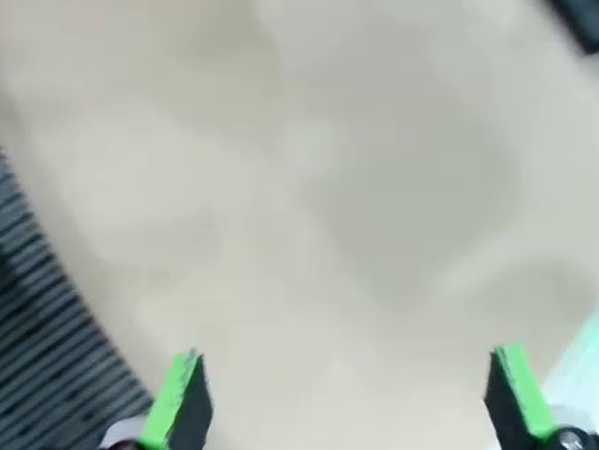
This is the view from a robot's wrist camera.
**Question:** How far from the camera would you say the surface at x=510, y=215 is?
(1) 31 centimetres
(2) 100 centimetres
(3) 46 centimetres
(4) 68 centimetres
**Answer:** 3

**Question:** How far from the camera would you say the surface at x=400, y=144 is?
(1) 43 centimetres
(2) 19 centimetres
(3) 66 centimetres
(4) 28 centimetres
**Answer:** 1

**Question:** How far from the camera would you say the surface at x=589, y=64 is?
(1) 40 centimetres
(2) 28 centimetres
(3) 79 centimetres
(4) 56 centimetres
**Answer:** 4

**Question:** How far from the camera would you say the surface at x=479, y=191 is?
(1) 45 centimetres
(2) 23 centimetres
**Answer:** 1

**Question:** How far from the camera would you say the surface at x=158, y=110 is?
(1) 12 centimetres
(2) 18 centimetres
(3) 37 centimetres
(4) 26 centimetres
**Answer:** 3

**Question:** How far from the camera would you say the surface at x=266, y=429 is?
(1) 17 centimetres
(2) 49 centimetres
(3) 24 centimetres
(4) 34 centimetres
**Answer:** 4

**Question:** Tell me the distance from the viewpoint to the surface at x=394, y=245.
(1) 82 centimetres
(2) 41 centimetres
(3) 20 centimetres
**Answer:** 2

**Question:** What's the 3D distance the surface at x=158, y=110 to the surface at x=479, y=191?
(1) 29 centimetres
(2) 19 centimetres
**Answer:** 1

